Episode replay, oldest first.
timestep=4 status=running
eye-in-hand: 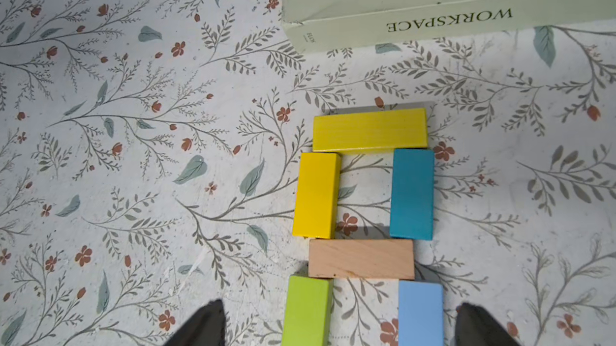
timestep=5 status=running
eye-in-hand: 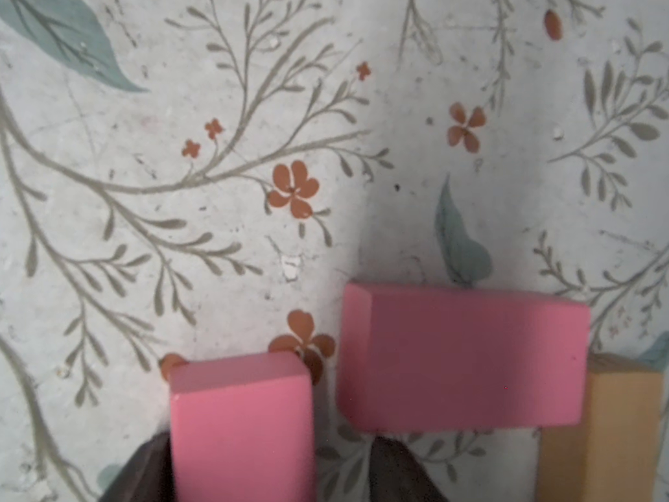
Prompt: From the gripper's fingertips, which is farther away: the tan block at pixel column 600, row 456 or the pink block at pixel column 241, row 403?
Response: tan block

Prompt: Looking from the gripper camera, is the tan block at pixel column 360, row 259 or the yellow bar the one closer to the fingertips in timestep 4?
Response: tan block

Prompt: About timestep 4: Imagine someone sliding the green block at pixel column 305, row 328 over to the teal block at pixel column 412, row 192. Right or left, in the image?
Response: right

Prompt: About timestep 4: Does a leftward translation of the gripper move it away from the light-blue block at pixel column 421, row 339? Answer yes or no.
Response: yes

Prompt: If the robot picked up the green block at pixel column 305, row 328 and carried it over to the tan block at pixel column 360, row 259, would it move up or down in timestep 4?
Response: up

